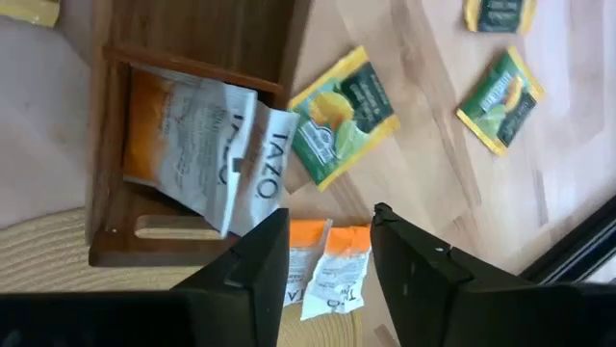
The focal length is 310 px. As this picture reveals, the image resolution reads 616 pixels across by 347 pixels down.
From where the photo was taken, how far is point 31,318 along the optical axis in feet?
0.108

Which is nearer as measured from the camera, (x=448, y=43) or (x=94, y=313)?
(x=94, y=313)

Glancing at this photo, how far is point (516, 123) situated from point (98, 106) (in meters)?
0.302

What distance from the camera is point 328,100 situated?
7.90 inches

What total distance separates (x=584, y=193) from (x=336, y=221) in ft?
1.053

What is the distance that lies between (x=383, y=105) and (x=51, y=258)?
225 mm

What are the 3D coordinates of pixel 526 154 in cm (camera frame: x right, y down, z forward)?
(21.0, -1.7, 29.7)

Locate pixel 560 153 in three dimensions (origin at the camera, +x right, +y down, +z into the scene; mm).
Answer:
(258, -19, 315)

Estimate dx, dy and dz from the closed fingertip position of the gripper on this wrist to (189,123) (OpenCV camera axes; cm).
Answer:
(-6.3, -4.0, 3.2)

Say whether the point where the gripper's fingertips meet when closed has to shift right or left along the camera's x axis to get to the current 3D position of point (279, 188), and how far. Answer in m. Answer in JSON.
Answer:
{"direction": "left", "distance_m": 0.024}

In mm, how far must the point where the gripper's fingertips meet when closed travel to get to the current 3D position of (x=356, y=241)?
142

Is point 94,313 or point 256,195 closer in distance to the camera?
point 94,313

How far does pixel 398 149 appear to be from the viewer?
0.239 metres

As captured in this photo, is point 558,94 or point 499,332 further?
point 558,94

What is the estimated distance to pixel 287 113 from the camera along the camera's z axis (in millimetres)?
143

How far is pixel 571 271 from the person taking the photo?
374 millimetres

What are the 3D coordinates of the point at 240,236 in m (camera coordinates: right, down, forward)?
(-0.033, 0.031, 0.154)

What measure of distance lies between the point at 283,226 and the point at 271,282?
0.065 feet

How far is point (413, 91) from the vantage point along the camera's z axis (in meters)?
0.225

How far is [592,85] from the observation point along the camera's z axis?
0.294 metres

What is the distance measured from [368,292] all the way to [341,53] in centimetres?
20.7

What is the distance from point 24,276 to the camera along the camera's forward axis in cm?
17.6

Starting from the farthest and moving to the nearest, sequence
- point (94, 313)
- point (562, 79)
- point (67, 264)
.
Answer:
point (562, 79), point (67, 264), point (94, 313)

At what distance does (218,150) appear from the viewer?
13.6 cm

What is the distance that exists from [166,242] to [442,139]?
0.698 ft

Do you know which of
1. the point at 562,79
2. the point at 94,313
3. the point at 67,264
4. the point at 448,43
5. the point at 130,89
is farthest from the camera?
the point at 562,79

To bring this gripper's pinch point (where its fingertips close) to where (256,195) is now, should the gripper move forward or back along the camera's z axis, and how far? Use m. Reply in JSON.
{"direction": "forward", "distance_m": 0.040}
